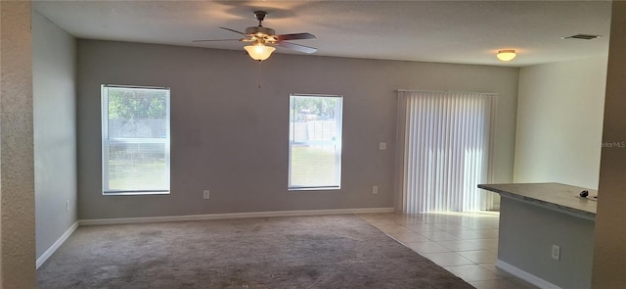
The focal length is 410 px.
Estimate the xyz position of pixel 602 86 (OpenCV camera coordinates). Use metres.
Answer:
(3.64, -0.73, 5.20)

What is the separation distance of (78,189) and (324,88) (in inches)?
135

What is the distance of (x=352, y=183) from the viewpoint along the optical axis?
6.12 metres

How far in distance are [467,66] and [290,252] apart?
162 inches

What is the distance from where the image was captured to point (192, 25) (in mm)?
4059

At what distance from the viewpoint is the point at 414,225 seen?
5.52 metres

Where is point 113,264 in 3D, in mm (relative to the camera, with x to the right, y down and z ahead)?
(-1826, 1104, 3785)

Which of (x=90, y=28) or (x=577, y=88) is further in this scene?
(x=577, y=88)

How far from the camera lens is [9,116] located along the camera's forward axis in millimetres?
705

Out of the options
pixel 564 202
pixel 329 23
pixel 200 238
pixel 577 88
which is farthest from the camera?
pixel 577 88

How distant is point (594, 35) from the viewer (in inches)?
162

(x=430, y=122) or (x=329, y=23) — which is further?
(x=430, y=122)

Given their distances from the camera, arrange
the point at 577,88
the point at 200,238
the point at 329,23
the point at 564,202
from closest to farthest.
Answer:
the point at 564,202 → the point at 329,23 → the point at 200,238 → the point at 577,88

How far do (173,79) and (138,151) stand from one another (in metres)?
1.03

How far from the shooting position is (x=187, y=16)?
12.0ft

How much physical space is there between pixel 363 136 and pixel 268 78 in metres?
1.62

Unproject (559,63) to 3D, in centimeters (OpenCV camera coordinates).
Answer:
(353, -116, 589)

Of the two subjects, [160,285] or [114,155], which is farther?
[114,155]

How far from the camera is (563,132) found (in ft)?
19.2

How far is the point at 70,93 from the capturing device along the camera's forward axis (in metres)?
4.72

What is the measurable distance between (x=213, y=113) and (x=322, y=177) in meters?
1.82

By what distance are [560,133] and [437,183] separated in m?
1.85

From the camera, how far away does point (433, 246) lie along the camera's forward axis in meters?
4.63
